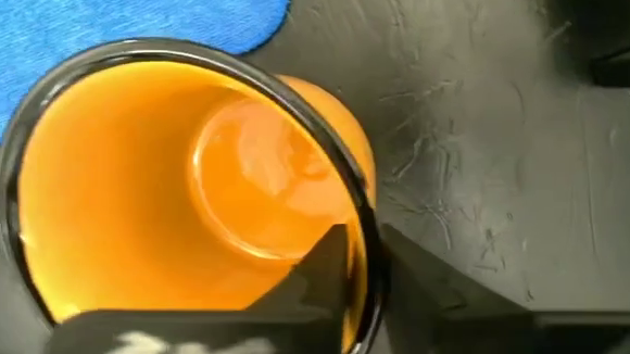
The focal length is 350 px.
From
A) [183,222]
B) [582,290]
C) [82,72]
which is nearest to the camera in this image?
[82,72]

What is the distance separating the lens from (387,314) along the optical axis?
8.7 centimetres

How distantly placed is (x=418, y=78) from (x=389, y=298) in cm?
10.9

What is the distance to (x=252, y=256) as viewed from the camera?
0.513ft

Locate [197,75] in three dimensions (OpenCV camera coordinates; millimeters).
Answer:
(-31, -27, 93)

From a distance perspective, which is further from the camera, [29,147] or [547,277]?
[547,277]

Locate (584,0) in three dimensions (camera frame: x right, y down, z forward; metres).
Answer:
(0.110, -0.072, 0.137)

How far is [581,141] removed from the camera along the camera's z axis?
0.500 ft

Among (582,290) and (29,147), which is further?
(582,290)

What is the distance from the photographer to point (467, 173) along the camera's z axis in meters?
0.166

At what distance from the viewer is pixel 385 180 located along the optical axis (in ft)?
0.572

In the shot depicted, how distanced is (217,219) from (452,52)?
12.9 cm

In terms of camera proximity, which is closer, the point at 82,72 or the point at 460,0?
the point at 82,72

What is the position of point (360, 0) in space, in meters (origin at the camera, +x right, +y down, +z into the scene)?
(0.020, -0.078, 0.153)

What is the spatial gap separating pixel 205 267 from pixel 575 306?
0.607ft

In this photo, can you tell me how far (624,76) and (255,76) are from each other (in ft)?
0.476

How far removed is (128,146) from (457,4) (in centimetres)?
14.4

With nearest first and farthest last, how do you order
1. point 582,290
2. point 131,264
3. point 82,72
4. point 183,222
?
point 82,72 < point 131,264 < point 183,222 < point 582,290

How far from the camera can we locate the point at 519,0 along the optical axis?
14.2cm

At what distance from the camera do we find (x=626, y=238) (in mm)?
161

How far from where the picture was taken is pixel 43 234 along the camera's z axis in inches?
4.33

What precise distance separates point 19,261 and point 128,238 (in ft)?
0.104

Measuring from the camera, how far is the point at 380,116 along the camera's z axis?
0.545 ft
